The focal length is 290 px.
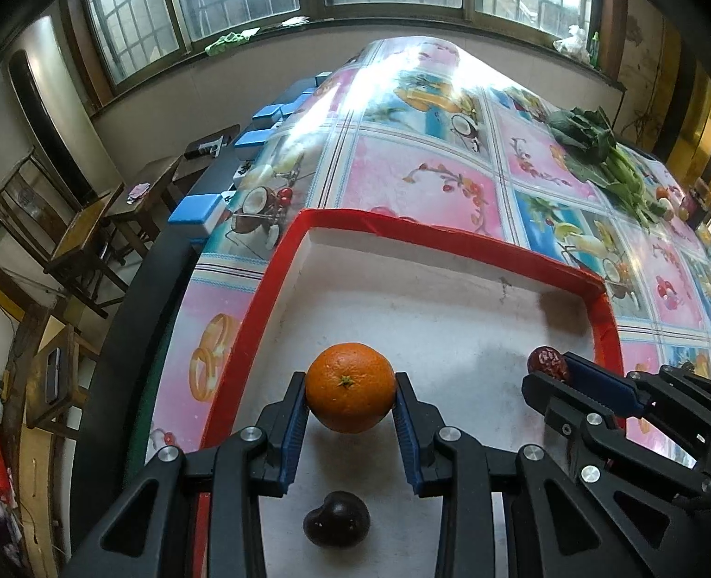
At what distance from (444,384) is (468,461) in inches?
2.89

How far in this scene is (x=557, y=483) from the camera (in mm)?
48

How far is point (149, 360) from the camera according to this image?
6.18 inches

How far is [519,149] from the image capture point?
25.6 centimetres

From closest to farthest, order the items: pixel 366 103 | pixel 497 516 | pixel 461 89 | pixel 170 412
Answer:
1. pixel 497 516
2. pixel 170 412
3. pixel 366 103
4. pixel 461 89

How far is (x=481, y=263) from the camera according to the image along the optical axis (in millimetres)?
159

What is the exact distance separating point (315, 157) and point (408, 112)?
106mm

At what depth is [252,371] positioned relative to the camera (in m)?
0.133

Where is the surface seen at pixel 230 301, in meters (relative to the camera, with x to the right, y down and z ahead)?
(-0.076, 0.007, 0.162)

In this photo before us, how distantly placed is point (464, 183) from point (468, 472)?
0.697ft

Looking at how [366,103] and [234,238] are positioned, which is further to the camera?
[366,103]

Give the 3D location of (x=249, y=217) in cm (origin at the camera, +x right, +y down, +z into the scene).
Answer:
(-7.3, -5.1, 18.6)

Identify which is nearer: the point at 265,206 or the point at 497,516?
the point at 497,516

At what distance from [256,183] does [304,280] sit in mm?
93

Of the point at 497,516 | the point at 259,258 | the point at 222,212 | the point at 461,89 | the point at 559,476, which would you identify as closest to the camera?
the point at 559,476

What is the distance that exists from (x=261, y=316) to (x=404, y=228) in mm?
88

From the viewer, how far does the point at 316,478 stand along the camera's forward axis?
11.2cm

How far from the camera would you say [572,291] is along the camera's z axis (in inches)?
5.85

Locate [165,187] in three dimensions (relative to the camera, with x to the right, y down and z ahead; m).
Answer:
(-0.743, -0.414, 0.892)

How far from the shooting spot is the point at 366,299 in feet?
0.526

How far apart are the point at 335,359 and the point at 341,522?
6.8 cm

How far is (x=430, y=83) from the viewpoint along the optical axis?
0.253 m

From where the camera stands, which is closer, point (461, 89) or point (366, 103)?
point (366, 103)
